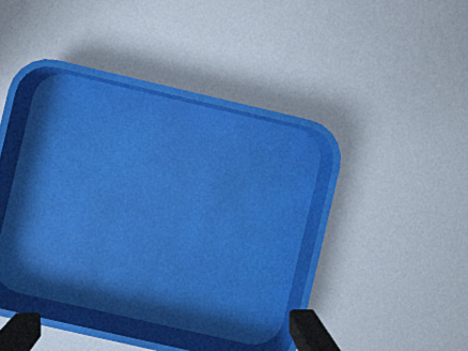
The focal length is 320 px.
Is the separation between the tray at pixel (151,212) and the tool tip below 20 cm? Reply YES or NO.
YES
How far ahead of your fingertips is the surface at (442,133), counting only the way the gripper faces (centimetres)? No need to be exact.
16
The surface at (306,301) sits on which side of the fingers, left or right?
right
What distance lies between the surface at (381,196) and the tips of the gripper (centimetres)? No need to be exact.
24
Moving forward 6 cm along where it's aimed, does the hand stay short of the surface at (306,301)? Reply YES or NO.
YES
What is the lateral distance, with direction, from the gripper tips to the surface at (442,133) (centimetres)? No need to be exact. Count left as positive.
-23
